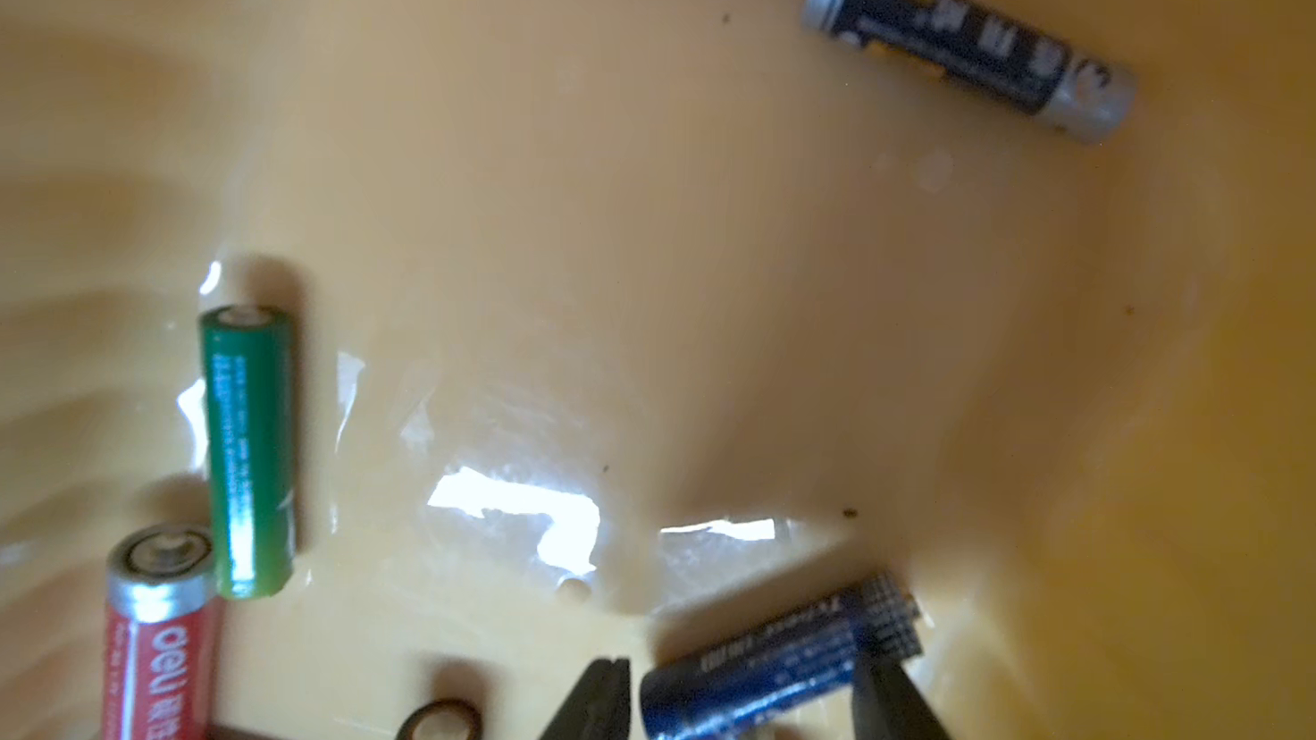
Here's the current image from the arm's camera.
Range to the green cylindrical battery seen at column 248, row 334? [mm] 81mm
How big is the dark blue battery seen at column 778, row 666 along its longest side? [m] 0.048m
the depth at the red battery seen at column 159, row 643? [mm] 92mm
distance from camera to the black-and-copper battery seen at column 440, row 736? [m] 0.105m
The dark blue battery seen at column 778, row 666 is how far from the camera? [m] 0.098m
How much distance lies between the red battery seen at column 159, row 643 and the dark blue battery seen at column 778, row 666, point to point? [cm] 9.6cm
